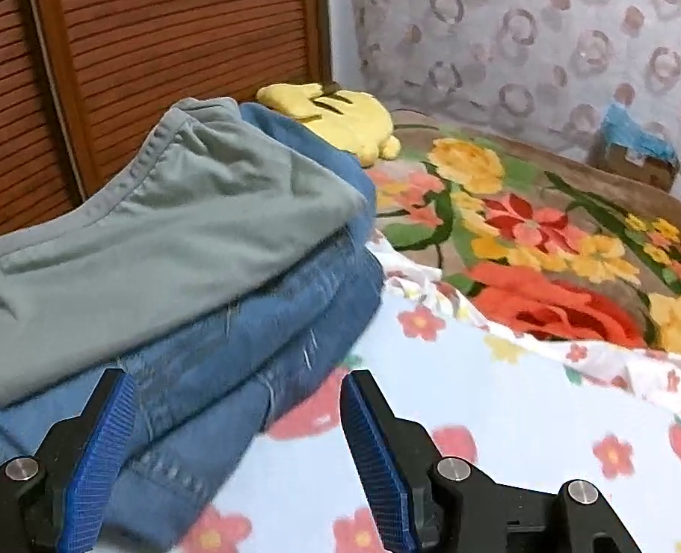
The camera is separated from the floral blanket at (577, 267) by 32 inches.
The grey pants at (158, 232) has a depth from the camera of 9 inches.
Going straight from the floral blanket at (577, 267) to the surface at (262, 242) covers 31 inches.
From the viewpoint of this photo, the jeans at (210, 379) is 8 inches away.
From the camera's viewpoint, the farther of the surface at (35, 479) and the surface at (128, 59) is the surface at (128, 59).
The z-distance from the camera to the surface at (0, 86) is 19 inches.
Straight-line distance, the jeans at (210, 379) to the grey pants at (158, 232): 3 inches.
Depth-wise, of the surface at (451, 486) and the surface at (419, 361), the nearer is the surface at (451, 486).
